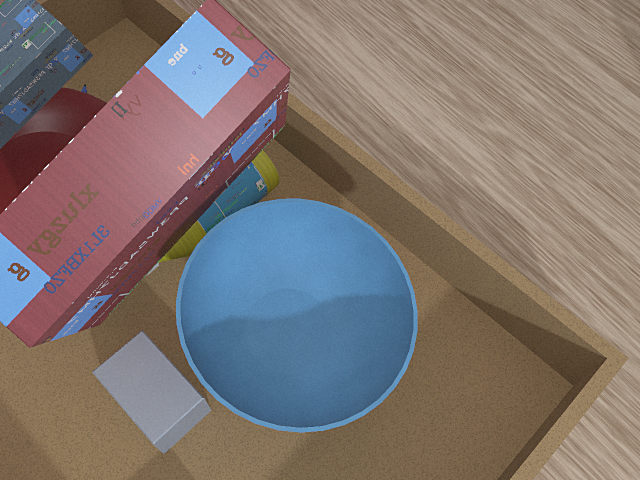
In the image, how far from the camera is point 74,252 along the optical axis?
15.43 inches

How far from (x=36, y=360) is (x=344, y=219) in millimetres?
279

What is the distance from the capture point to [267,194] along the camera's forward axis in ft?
2.061

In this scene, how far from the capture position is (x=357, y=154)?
0.562 m

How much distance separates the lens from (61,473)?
51.3 centimetres

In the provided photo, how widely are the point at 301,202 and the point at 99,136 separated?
0.533ft

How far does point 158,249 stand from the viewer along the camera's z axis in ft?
1.647

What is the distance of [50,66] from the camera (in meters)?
0.542

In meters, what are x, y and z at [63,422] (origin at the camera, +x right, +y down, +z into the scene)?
(-0.202, 0.143, 0.531)

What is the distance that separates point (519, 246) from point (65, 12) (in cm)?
49.2

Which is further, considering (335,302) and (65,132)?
(65,132)

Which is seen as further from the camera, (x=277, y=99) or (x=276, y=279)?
(x=276, y=279)

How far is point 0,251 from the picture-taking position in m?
0.389

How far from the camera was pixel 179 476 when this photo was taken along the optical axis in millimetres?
512

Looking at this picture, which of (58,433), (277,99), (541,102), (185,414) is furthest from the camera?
(541,102)

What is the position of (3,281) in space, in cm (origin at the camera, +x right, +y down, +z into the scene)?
(-18.2, 2.4, 38.8)

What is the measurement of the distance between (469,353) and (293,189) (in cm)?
21.7
